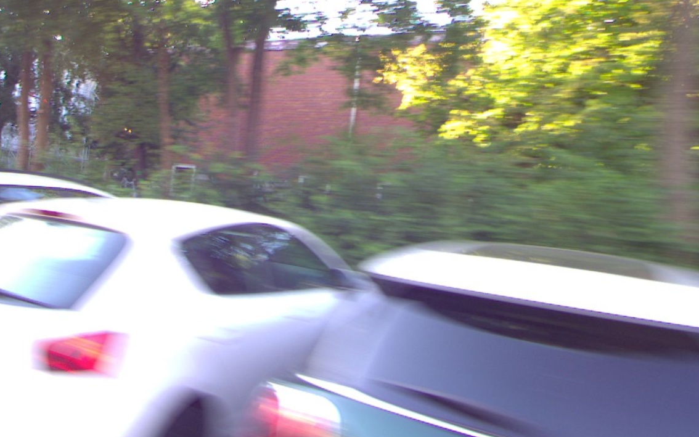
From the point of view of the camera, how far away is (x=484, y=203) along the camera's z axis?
264 inches

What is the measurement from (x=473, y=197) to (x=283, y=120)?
21.4m

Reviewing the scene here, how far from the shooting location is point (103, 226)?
2.69 meters

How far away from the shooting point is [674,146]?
5311 mm

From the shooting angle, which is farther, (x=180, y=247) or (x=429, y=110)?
(x=429, y=110)

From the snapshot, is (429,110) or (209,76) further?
(429,110)

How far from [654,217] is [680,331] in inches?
155

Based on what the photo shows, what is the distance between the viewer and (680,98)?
17.2ft

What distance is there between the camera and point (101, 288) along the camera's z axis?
4.05m

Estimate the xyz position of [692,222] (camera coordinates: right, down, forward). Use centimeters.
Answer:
(272, 3, 532)

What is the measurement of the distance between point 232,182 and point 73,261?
5999 mm

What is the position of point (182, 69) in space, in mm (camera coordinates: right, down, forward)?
(-2939, -2503, 10384)

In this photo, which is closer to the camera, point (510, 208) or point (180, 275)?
point (180, 275)

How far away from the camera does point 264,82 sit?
1022 centimetres

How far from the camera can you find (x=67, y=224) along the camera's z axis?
108 inches

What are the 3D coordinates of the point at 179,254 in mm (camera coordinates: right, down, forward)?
(-805, 164, 2780)

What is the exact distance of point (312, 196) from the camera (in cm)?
801

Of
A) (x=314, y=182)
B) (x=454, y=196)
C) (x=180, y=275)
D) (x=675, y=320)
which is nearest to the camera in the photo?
(x=675, y=320)

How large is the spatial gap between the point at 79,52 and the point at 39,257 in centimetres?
828

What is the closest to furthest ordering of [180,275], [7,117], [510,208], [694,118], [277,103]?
[180,275] < [694,118] < [510,208] < [7,117] < [277,103]

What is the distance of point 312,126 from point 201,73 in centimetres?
1695

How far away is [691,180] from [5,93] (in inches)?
1031

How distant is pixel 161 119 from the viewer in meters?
10.7
